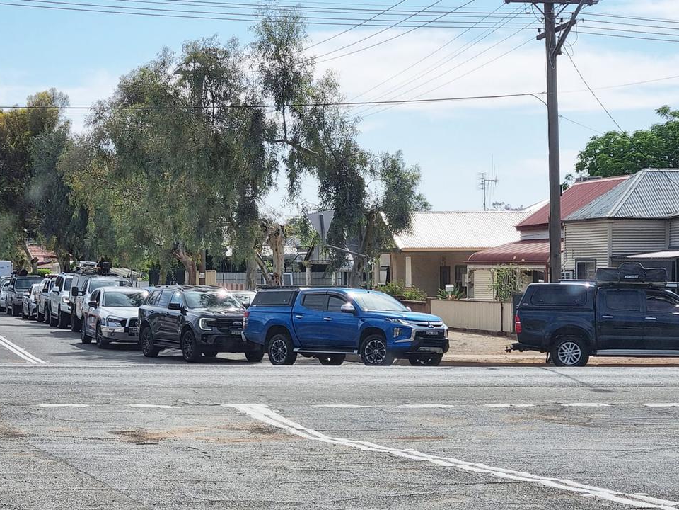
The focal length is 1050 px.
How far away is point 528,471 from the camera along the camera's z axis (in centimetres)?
924

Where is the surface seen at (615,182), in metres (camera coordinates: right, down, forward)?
(10.87, -2.85, 41.76)

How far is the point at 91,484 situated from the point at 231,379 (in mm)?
8808

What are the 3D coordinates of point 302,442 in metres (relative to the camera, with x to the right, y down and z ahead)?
(-0.39, 1.94, 10.93)

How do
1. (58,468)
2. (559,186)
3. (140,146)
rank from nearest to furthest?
(58,468)
(559,186)
(140,146)

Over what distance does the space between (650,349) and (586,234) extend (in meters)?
15.8

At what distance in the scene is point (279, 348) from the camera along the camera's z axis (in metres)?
22.6

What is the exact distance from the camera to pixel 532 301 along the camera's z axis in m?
22.4

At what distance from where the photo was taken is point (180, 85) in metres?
33.8

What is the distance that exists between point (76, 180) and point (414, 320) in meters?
32.4

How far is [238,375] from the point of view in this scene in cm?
1806

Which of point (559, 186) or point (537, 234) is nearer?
point (559, 186)

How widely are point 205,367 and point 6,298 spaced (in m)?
30.7

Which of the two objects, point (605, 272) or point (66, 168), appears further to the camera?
point (66, 168)

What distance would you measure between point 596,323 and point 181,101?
17060 millimetres

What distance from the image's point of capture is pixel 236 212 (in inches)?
1321

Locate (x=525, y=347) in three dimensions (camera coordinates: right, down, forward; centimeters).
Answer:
(397, 197, 2254)

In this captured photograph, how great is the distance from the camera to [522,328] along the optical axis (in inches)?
881

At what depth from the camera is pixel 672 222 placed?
35261 mm

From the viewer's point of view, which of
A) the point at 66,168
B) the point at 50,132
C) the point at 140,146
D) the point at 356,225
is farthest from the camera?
the point at 50,132

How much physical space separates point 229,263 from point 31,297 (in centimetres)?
2494

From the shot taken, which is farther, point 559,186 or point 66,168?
point 66,168

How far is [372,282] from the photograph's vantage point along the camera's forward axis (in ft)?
154
